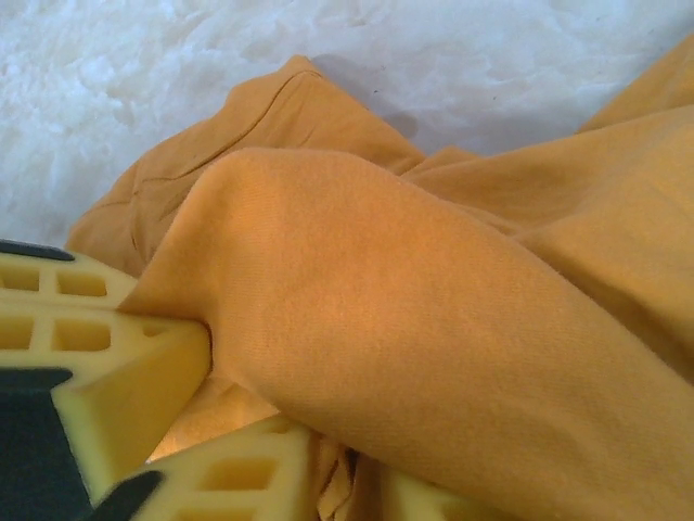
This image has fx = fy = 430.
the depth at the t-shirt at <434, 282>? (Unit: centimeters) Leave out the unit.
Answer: 7.1
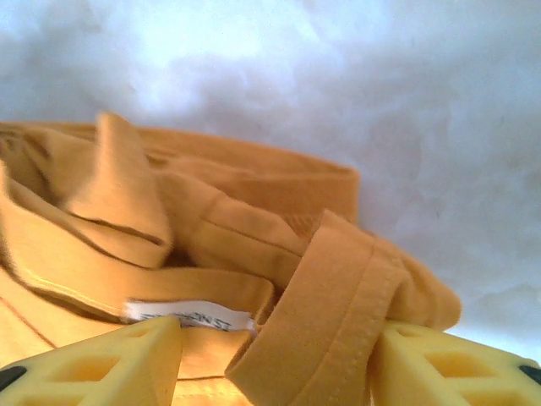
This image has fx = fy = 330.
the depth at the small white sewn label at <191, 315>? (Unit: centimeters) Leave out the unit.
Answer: 9.8
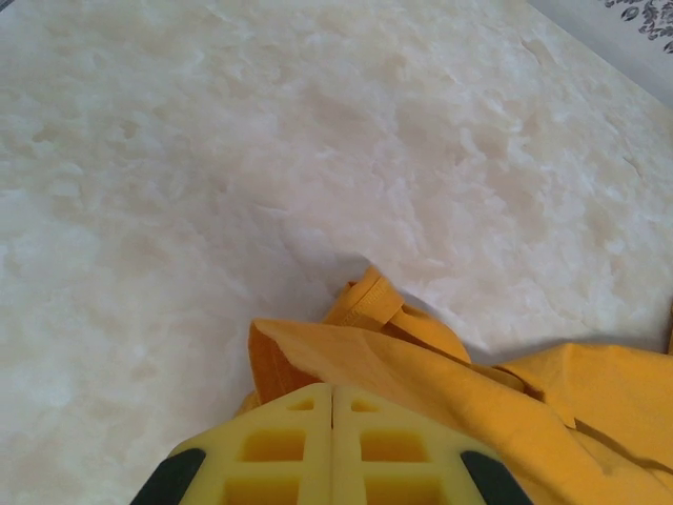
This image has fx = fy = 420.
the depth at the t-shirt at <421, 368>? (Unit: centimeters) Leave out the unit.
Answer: 24.2
